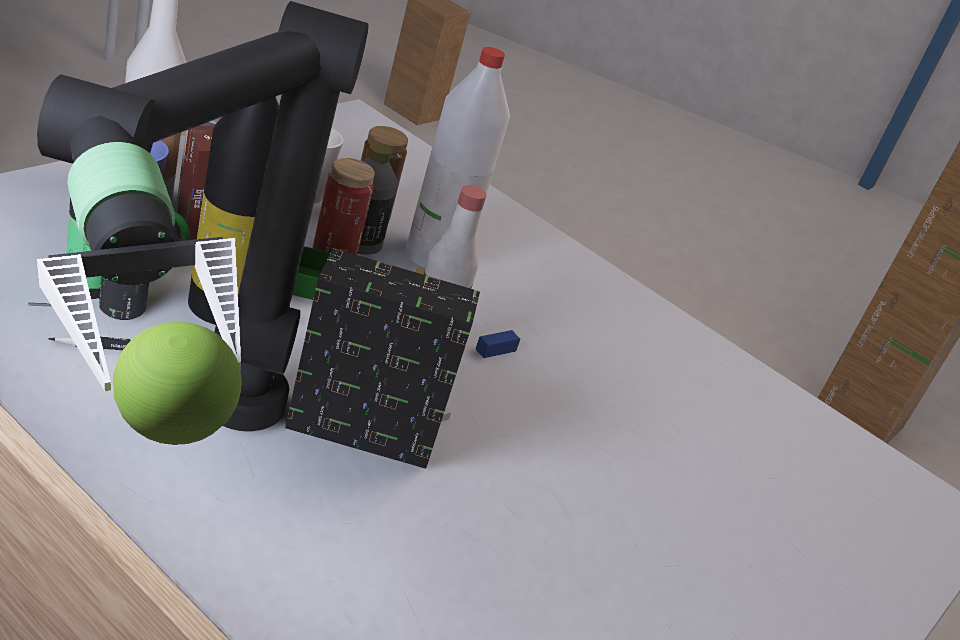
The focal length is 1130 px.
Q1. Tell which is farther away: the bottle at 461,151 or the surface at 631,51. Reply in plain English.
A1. The farther one is the surface at 631,51.

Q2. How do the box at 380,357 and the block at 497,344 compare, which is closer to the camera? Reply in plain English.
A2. Closer: the box

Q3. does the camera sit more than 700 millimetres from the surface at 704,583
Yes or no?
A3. Yes

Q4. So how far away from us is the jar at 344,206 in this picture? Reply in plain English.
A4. Maybe 1444 millimetres.

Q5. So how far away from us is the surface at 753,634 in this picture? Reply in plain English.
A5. Maybe 1166 millimetres.

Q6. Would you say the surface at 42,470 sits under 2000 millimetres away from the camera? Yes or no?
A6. Yes

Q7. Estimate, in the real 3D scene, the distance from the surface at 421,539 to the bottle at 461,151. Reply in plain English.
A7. About 547 millimetres, straight-line.

